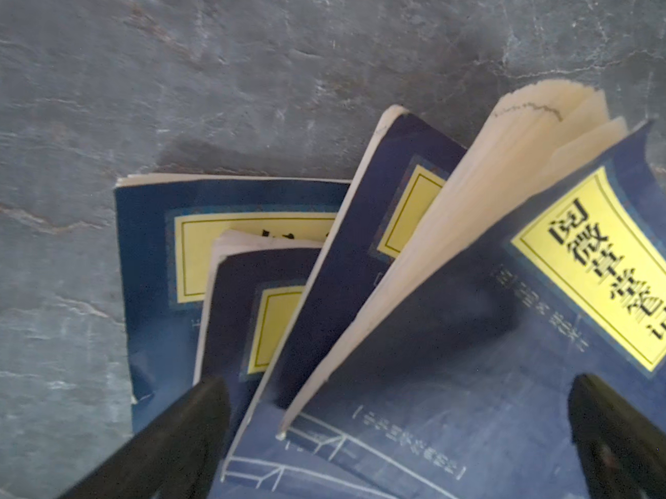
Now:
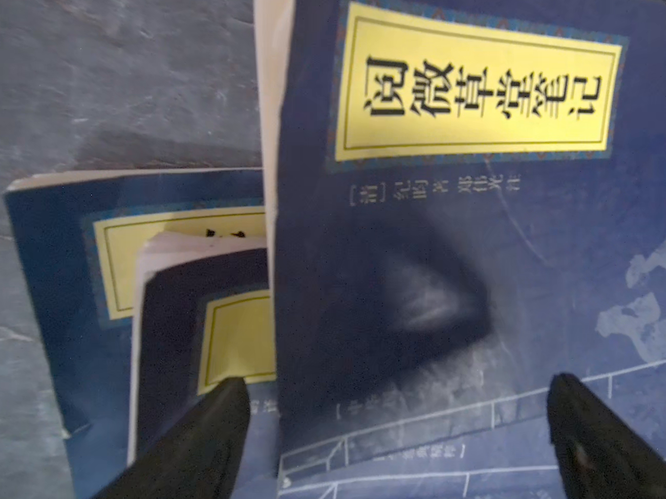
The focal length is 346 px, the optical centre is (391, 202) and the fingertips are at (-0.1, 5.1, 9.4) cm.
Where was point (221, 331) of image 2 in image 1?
[271, 317]
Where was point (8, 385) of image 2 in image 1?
[85, 354]
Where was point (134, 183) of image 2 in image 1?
[209, 186]
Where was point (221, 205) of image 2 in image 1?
[277, 210]
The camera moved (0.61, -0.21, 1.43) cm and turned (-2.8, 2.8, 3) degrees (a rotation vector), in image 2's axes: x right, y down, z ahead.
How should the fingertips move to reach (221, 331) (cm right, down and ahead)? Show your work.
In image 1: (271, 317)
Lens distortion: small
With the camera's turn undone = (271, 317) rotated by (2.8, -2.8, -3) degrees = (260, 307)
Disparity in x = 260 - 221 = 39 px
Pixels from centre = 260 - 391 = -131 px
Depth = (focal length * move right - pixels from centre * move ahead) / disparity = (346 * 0.61 - (-131) * 1.43) / 39 = (211.06 - (-187.33)) / 39 = 398.39 / 39 = 10.2 cm
Right of the camera ≈ -5.0 cm
Down from the camera ≈ 3.6 cm
Offset = (right, down, depth) - fingertips = (-5.0, 3.6, 10.2) - (-0.1, 5.1, 9.4) = (-4.9, -1.5, 0.8) cm
Would closing now pinch that exact spot? maybe
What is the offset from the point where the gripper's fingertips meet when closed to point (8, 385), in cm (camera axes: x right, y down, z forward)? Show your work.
In image 1: (85, 354)
Lens distortion: small
With the camera's turn undone = (85, 354) rotated by (2.8, -2.8, -3) degrees = (69, 357)
Disparity in x = 69 - 8 = 61 px
Pixels from centre = 69 - 391 = -322 px
Depth = (focal length * move right - pixels from centre * move ahead) / disparity = (346 * 0.61 - (-322) * 1.43) / 61 = (211.06 - (-460.46)) / 61 = 671.52 / 61 = 11.0 cm
Right of the camera ≈ -12.2 cm
Down from the camera ≈ 5.5 cm
Offset = (right, down, depth) - fingertips = (-12.2, 5.5, 11.0) - (-0.1, 5.1, 9.4) = (-12.1, 0.4, 1.6) cm
Would closing now pinch that exact spot? no
